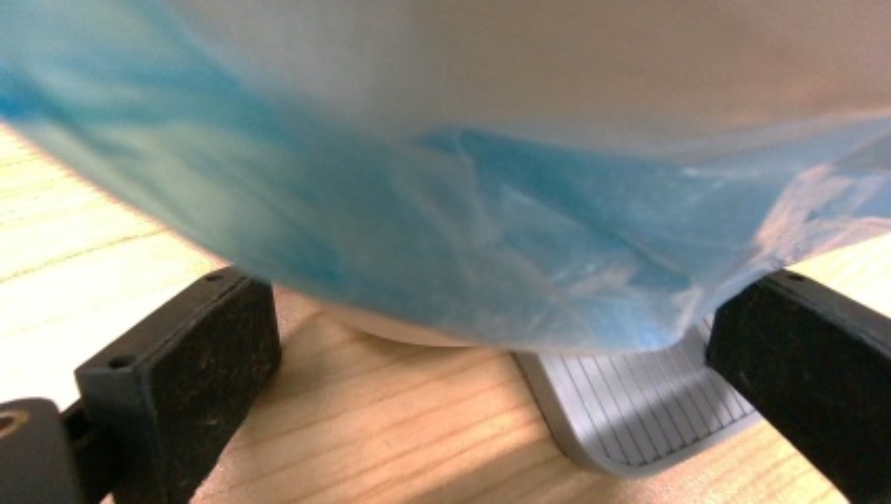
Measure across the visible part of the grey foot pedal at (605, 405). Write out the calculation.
Physical size: about 3.4 cm
Endpoints: (552, 431), (703, 358)
Size in pixels = sqrt((703 - 552)^2 + (431 - 358)^2) = 168 px
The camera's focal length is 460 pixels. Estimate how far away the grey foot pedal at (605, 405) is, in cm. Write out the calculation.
Depth = focal length * physical size / size in pixels = 460 * 3.4 / 168 = 9.3 cm
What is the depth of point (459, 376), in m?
0.10
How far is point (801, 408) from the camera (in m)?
0.07
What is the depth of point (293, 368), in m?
0.10
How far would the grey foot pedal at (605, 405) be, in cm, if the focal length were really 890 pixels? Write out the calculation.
Depth = focal length * physical size / size in pixels = 890 * 3.4 / 168 = 18.0 cm
